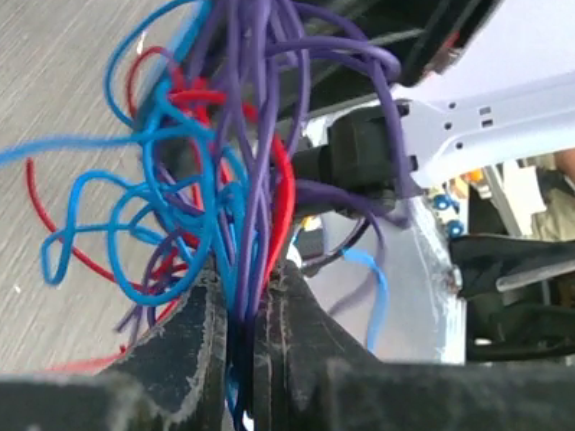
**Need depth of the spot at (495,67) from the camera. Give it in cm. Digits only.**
81.1

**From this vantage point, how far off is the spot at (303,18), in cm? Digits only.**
14.3

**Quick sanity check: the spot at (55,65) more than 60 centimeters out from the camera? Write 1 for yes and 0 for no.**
0

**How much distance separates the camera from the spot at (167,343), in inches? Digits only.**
3.5

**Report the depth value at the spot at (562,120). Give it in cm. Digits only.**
46.4

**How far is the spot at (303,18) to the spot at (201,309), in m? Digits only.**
0.075

